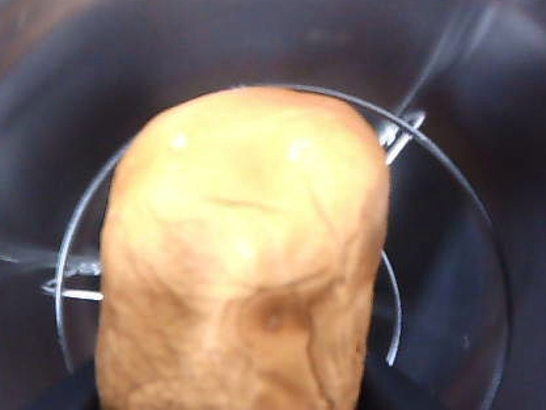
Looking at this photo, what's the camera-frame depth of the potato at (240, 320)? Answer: about 7.6 centimeters
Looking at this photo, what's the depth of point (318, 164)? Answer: about 8.2 centimeters
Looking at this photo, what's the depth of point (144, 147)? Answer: about 8.6 centimeters
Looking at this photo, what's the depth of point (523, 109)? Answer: about 13.2 centimeters
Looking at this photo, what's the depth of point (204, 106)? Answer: about 9.1 centimeters
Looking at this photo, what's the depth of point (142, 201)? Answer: about 7.8 centimeters
